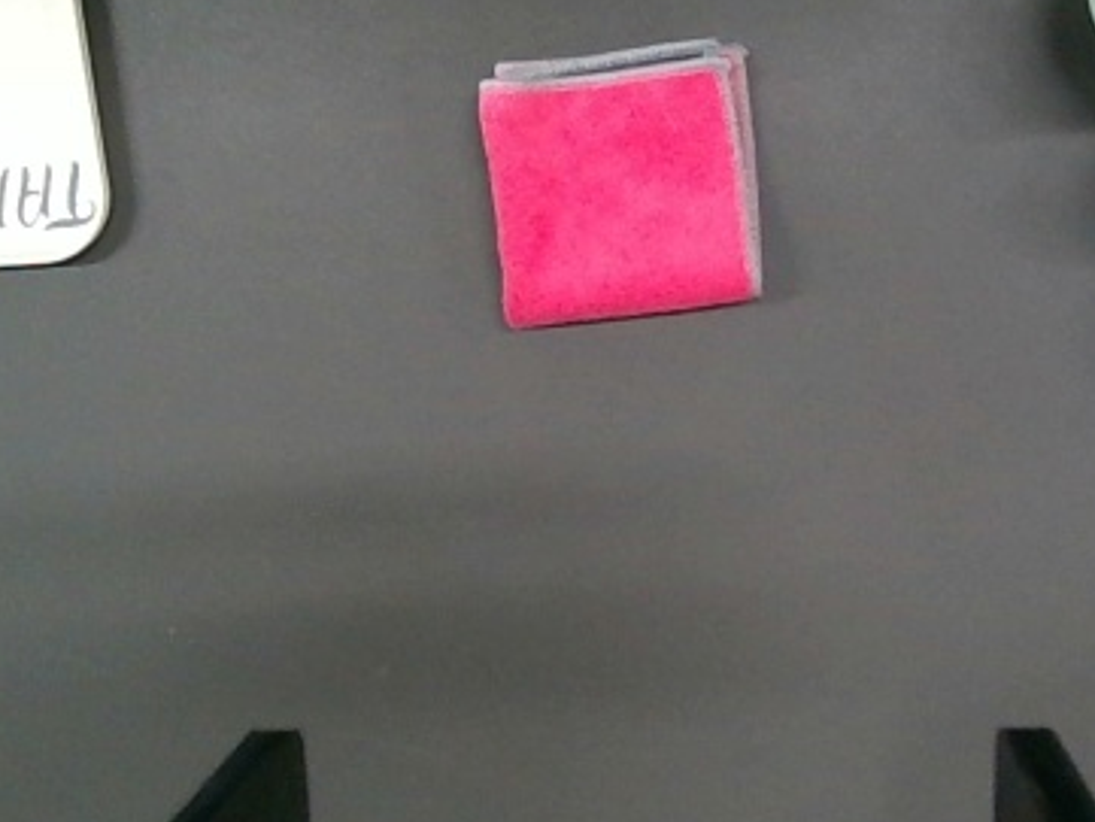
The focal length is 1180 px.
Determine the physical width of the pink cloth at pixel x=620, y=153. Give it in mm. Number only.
119

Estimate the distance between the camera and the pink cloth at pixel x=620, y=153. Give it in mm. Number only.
537

